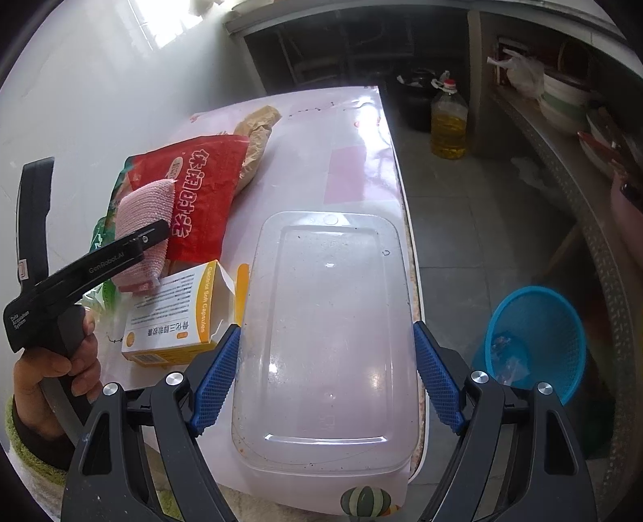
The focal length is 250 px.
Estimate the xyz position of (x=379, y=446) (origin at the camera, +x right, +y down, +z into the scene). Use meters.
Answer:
(0.023, 0.075, 0.080)

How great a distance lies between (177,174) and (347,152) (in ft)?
0.566

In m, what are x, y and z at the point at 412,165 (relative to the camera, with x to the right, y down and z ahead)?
(0.341, -0.364, 0.867)

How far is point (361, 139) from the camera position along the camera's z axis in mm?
265

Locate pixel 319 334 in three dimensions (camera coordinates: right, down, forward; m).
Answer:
(-0.001, 0.032, 0.107)

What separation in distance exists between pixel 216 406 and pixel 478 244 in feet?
2.495

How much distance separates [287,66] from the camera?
1.023m

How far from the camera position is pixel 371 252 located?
0.129m

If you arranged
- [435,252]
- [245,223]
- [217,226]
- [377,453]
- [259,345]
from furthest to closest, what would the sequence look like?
[435,252] > [245,223] > [217,226] > [259,345] > [377,453]

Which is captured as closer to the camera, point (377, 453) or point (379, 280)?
point (377, 453)

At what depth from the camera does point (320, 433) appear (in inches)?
3.32

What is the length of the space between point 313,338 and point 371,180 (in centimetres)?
16.5

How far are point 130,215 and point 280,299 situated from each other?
0.504 ft

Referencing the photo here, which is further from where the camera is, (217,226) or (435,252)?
(435,252)

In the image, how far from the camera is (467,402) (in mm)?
62

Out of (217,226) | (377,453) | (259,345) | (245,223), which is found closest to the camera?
(377,453)

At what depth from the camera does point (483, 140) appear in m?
0.748

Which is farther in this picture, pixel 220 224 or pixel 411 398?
pixel 220 224

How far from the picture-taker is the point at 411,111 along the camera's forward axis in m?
0.938

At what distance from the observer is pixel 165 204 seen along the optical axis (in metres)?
0.165

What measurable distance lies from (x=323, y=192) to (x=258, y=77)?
103.1 centimetres

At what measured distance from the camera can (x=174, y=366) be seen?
15.5cm

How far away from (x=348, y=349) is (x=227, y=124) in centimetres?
46.2
